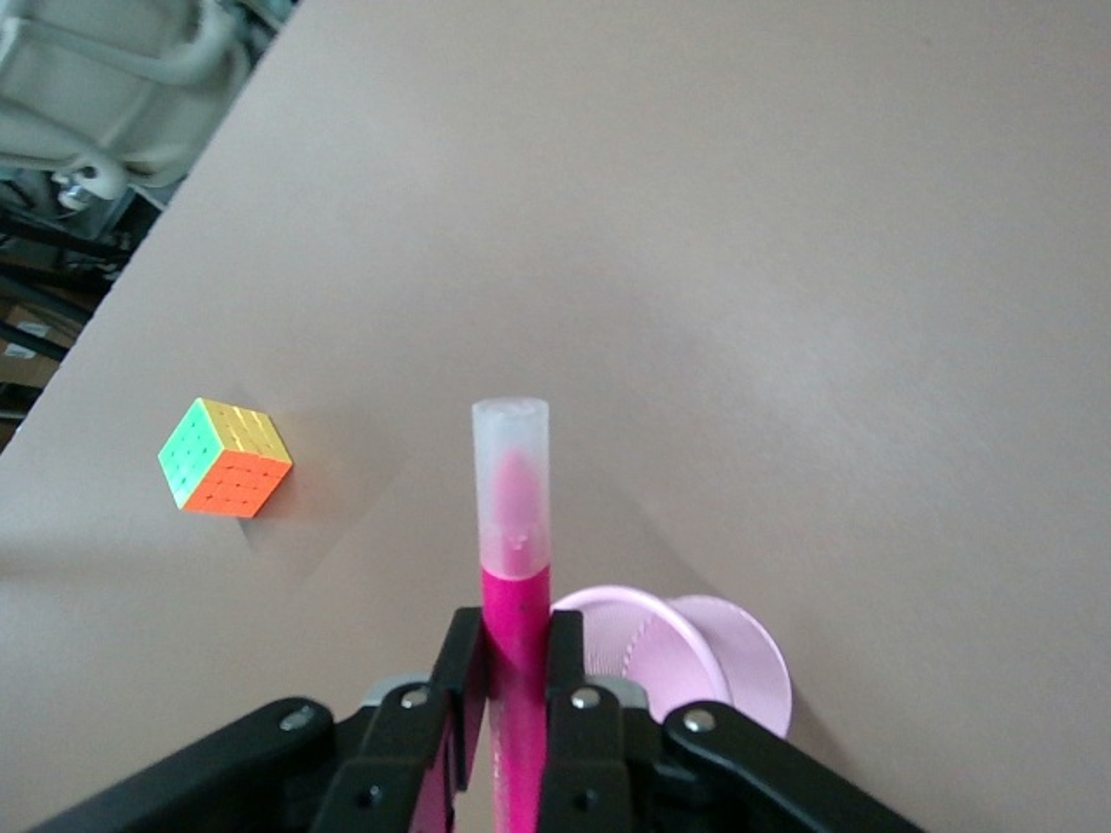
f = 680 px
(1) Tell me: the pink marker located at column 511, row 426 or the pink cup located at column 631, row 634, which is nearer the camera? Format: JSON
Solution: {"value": "pink marker"}
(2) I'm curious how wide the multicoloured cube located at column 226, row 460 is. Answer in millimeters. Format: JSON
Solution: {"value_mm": 80}
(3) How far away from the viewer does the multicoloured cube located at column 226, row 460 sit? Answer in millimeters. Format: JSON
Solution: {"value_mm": 468}
